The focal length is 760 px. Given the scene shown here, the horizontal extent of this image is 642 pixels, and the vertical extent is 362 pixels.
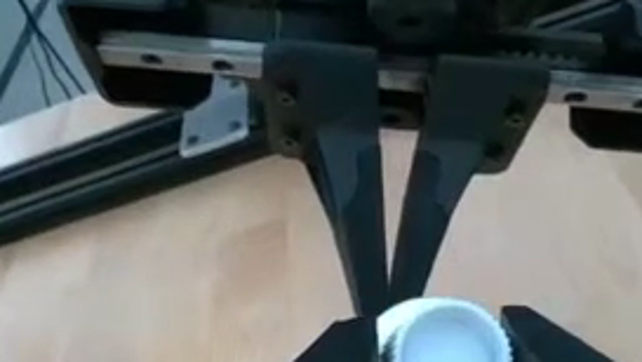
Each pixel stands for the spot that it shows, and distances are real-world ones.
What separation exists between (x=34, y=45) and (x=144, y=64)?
10.699ft

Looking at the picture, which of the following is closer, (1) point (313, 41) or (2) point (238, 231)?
(1) point (313, 41)

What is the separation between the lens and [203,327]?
0.425m

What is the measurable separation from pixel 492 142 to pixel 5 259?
44.0cm

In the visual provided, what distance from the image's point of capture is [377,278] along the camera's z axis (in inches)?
7.27

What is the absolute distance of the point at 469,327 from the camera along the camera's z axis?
0.321ft

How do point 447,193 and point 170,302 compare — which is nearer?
point 447,193

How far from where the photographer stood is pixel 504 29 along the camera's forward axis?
0.204 m

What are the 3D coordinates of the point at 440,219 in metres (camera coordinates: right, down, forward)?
(0.030, 0.010, 0.188)

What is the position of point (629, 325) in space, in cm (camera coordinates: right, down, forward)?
(13.6, 6.4, 32.7)

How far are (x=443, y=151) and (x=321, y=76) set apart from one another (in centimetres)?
3.6

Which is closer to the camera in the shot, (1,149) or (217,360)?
(217,360)

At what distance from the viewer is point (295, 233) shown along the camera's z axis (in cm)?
45.5

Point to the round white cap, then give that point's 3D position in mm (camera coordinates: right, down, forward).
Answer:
[445,360], at (16, 23, 96)

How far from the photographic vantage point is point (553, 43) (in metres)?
0.204

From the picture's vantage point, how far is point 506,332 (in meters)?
0.097

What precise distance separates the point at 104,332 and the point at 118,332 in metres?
0.010

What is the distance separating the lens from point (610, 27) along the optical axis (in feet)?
0.667
